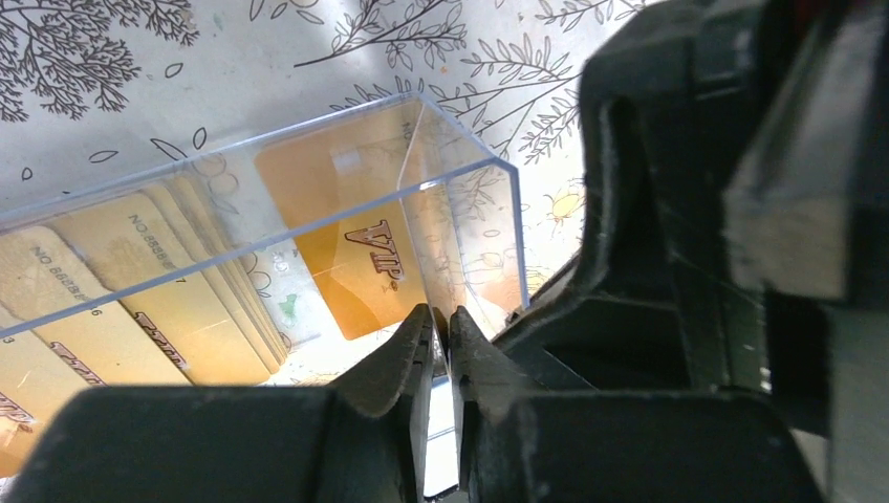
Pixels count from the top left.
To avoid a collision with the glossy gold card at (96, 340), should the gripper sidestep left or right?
right
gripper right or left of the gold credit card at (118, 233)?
right
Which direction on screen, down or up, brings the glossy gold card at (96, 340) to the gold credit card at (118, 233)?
up
